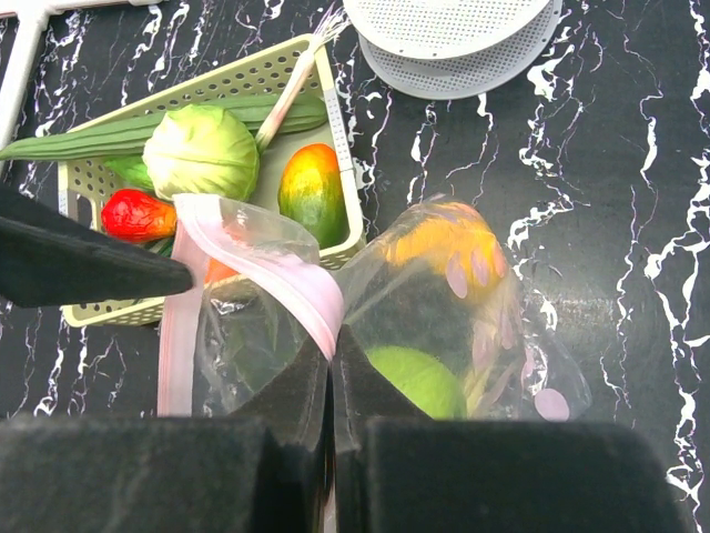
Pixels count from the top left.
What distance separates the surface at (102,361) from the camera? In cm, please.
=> 51.2 cm
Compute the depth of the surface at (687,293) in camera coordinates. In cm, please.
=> 38.2 cm
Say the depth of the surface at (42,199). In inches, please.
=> 23.1 in
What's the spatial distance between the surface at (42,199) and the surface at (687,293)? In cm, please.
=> 69.2 cm
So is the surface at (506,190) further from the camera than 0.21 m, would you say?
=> yes
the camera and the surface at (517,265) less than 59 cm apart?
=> yes
